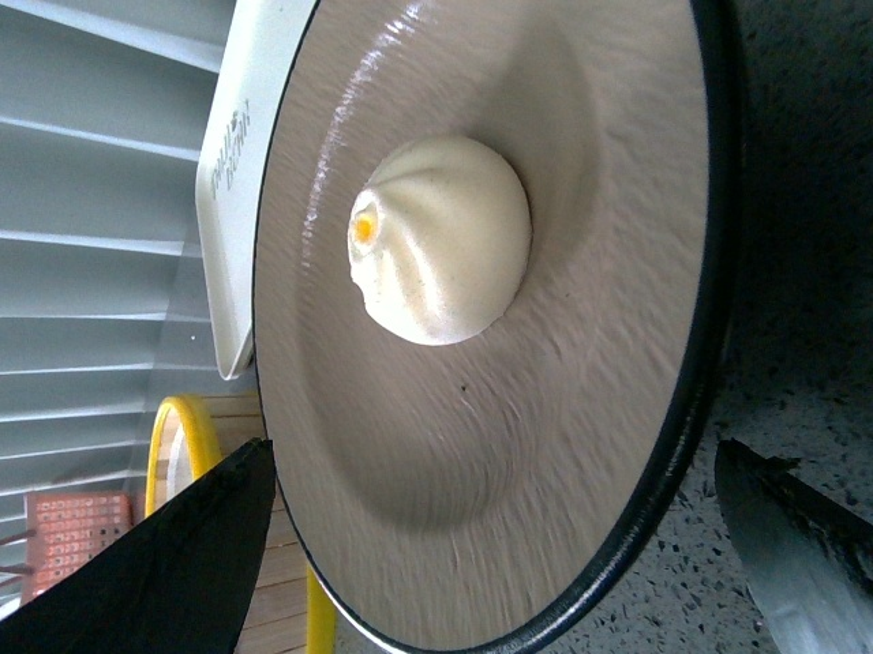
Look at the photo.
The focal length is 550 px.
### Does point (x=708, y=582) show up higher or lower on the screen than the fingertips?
lower

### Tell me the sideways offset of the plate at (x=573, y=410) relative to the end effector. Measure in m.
right: 0.020 m

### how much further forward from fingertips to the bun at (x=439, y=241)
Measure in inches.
1.9 in

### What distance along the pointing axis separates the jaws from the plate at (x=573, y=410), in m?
0.012 m

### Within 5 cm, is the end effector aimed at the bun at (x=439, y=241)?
yes

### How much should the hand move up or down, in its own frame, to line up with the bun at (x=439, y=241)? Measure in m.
up: 0.023 m

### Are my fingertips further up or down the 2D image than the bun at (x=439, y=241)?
down

